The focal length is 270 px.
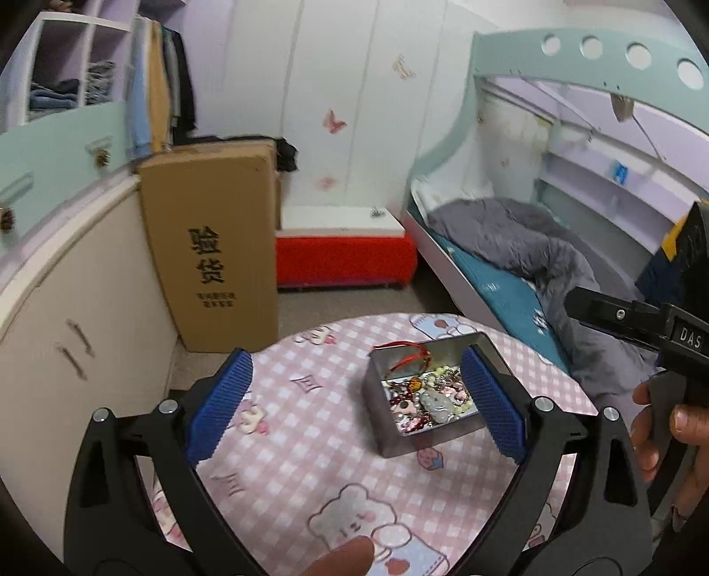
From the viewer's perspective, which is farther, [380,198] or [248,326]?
[380,198]

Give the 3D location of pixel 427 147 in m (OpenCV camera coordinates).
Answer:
(0.424, -0.755, 1.477)

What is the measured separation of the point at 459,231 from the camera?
1.271 meters

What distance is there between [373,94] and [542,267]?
47.36 inches

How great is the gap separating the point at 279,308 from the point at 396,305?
63.6 cm

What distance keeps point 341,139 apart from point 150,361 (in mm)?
1373

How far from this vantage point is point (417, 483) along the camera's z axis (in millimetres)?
200

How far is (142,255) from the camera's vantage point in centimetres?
70.3

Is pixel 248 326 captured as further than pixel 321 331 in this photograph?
Yes

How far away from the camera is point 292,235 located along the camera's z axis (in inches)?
50.33

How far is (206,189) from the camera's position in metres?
0.689

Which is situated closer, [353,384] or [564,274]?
[353,384]

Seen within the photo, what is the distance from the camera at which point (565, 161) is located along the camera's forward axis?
1.472 metres

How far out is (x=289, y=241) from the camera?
1.243m

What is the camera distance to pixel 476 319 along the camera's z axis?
1021 millimetres

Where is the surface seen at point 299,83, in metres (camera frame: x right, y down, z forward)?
(-0.291, -0.964, 1.128)

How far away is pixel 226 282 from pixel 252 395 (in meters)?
0.732
